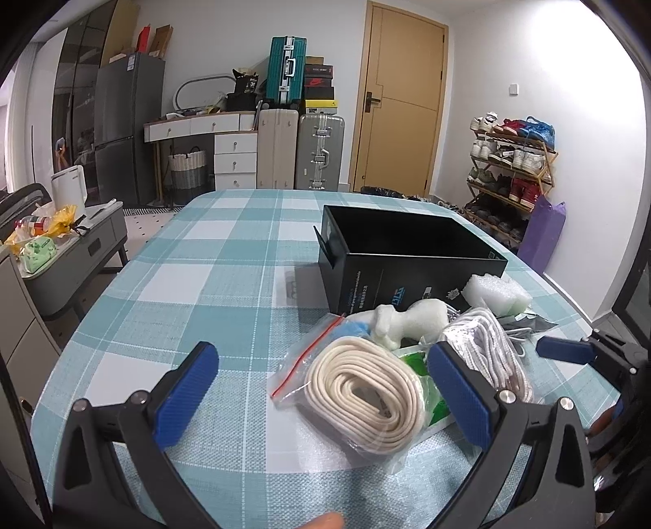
Check if the surface at (315, 163) is closer to camera than the surface at (272, 319).

Nope

Less than 0.22 m from the camera: is that where the surface at (477, 359) is?

Yep

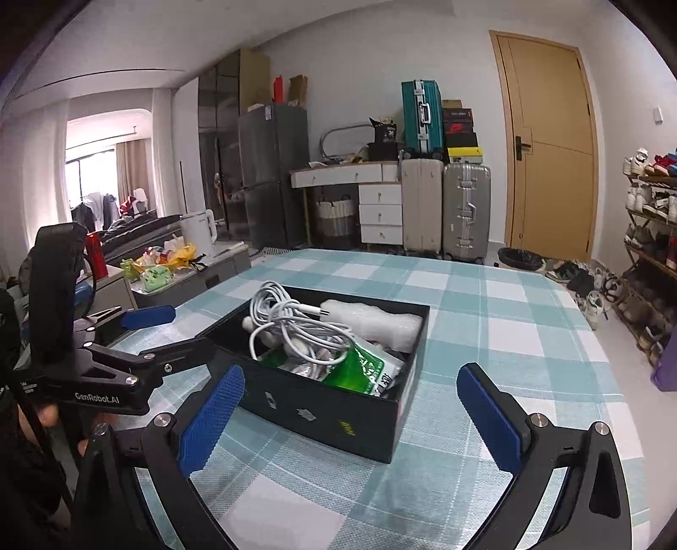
Check if the surface at (210, 178) is closer to camera than the surface at (473, 255).

Nope

Less than 0.7 m from the camera: is that where the surface at (474, 220) is?

Nope

